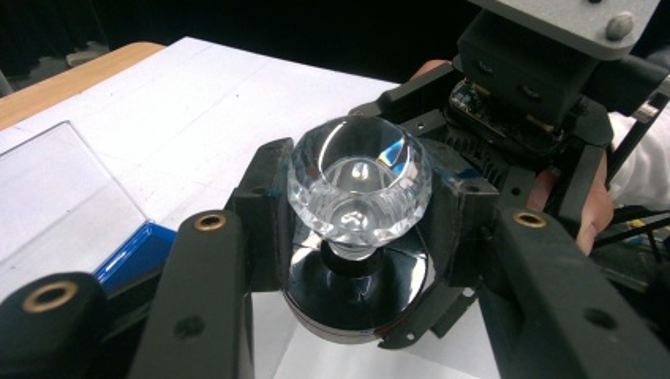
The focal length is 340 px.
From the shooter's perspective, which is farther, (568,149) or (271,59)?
(271,59)

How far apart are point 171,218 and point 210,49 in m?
0.340

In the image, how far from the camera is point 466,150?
15.7cm

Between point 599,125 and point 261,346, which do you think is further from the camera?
point 261,346

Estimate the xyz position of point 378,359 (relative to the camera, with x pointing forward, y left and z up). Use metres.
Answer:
(0.208, -0.026, -0.103)

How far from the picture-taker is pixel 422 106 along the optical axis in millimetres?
165

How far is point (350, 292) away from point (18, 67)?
2.243m

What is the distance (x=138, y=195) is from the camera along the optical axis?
0.290m

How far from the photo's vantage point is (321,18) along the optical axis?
0.798 meters

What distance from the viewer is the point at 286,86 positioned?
45.2cm

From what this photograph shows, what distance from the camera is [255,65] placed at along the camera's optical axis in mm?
490

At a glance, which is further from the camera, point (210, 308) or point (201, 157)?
point (201, 157)

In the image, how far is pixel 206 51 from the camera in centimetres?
51.0

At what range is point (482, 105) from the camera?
0.140 metres

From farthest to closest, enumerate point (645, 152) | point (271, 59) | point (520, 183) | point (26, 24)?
point (26, 24) > point (271, 59) > point (645, 152) > point (520, 183)

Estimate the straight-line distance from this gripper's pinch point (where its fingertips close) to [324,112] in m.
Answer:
0.317

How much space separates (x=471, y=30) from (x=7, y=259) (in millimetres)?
313

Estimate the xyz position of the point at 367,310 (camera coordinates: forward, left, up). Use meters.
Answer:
(0.105, -0.010, -0.037)

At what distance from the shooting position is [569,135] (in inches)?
5.21

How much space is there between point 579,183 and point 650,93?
0.121ft

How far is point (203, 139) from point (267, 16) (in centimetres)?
63.9

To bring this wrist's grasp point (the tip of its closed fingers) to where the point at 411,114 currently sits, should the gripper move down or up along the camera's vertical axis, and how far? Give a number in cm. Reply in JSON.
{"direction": "up", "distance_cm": 3.2}

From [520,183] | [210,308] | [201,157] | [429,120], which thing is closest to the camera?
[210,308]

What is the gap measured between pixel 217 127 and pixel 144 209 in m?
0.128

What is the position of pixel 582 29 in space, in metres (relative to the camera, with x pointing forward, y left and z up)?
(0.087, -0.063, 0.041)

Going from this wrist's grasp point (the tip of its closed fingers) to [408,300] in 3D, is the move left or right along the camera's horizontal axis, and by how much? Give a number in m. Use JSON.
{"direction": "right", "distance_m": 0.018}

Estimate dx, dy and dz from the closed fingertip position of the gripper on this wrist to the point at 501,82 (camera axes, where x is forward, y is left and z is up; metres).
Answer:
(0.013, -0.054, 0.033)
